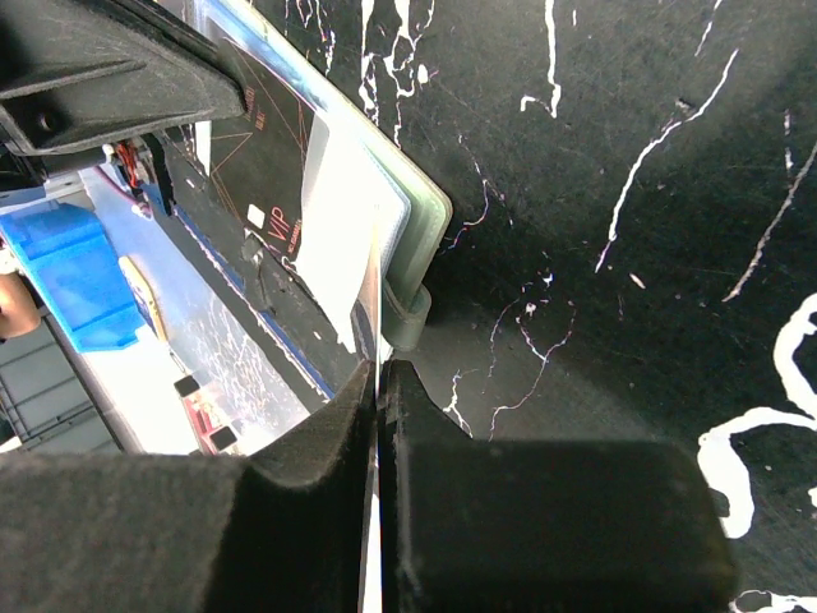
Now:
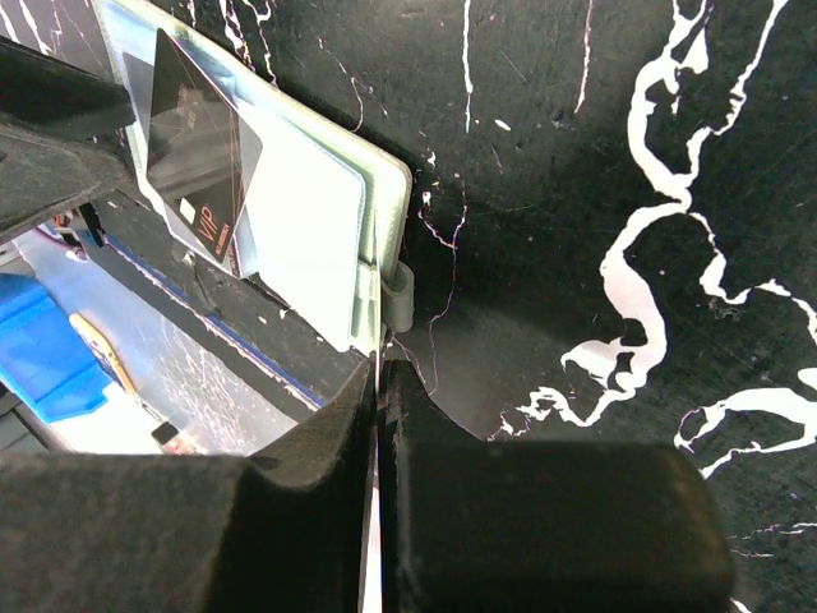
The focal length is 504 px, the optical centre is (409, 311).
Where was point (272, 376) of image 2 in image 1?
[314, 387]
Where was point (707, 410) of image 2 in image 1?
[776, 597]
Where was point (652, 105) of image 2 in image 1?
[815, 328]
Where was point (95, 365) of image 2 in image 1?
[132, 306]
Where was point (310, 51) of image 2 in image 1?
[446, 140]
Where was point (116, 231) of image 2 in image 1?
[188, 206]
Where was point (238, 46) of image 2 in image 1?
[368, 107]
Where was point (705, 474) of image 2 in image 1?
on the gripper
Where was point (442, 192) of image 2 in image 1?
[549, 310]
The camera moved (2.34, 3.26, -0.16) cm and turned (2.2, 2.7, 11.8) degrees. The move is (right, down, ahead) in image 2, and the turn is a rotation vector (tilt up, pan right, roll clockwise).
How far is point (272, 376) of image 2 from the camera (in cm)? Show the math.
In image 1: (314, 387)
Lens distortion: small
Corrected for the turn = (314, 387) rotated by (-2.2, -2.7, -11.8) degrees = (308, 428)
Shift in y = 428 - 376 = 52 px
Pixels from centre = 428 - 311 = 117 px
Depth = (focal length * move down - pixels from centre * move ahead) / shift = (504 * 3.26 - 117 * (-0.16)) / 52 = (1643.04 - (-18.72)) / 52 = 1661.76 / 52 = 32.0 cm
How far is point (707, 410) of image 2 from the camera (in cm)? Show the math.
In image 1: (776, 597)
Lens distortion: small
Corrected for the turn = (776, 597) rotated by (-2.2, -2.7, -11.8) degrees = (799, 534)
Shift in y = 534 - 410 = 124 px
Pixels from centre = 534 - 311 = 223 px
Depth = (focal length * move down - pixels from centre * move ahead) / shift = (504 * 3.26 - 223 * (-0.16)) / 124 = (1643.04 - (-35.68)) / 124 = 1678.72 / 124 = 13.5 cm
